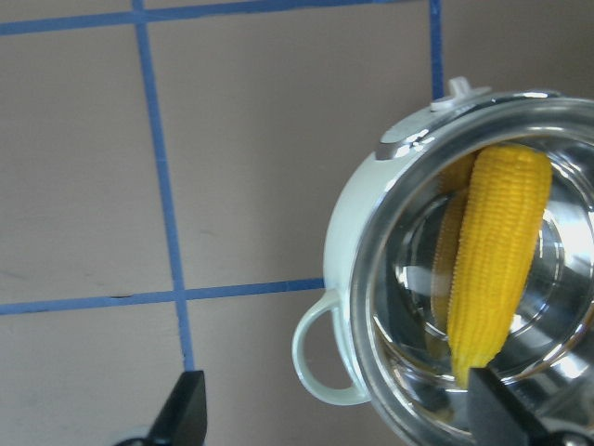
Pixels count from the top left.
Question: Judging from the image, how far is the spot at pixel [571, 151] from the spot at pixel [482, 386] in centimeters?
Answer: ~24.7 cm

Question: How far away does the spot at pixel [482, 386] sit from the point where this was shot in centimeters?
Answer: About 13.3 cm from the camera.

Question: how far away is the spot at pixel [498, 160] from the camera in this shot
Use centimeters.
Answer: Close to 30.9 cm.

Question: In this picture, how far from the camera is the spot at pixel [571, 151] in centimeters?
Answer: I'd say 31.0 cm.

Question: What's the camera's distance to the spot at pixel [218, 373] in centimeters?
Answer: I'd estimate 41.3 cm.

